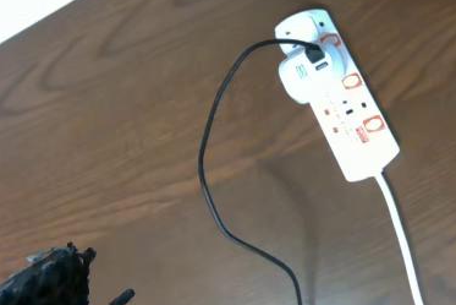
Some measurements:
**Question:** How far the fingers are from the white adapter at x=323, y=80?
**Answer:** Around 34.5 cm

